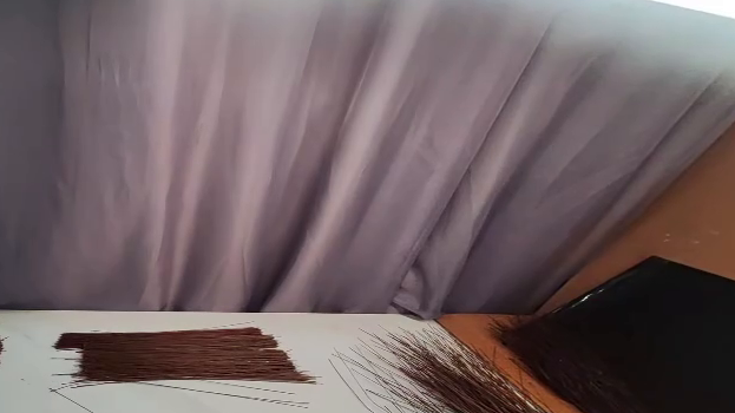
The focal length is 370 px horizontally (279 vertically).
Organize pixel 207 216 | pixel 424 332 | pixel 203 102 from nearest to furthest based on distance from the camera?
1. pixel 203 102
2. pixel 207 216
3. pixel 424 332

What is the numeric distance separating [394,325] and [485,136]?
1.189ft

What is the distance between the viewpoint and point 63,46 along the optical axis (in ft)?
1.137

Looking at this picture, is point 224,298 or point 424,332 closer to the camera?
point 224,298

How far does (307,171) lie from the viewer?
1.832 feet

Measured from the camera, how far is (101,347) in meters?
0.372

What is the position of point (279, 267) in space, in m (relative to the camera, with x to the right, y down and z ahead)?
(-0.125, 0.124, 0.610)

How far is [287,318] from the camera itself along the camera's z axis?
583 millimetres

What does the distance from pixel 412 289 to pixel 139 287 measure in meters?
0.441

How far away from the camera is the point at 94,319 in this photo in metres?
0.441

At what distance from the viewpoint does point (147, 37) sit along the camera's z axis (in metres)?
0.357

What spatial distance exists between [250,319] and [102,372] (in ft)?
0.844

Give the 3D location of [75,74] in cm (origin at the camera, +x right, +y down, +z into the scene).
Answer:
(-27.9, -19.0, 34.5)

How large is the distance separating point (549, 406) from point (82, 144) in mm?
663

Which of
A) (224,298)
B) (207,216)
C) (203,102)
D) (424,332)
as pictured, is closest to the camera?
(203,102)

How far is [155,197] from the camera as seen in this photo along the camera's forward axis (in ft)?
1.390

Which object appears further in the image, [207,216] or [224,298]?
[224,298]

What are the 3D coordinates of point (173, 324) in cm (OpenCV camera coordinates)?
(-26.2, 22.4, 47.7)

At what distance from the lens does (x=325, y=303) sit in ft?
2.121

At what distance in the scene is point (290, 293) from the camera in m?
0.590

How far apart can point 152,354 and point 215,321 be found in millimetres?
135

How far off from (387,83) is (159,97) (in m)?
0.235
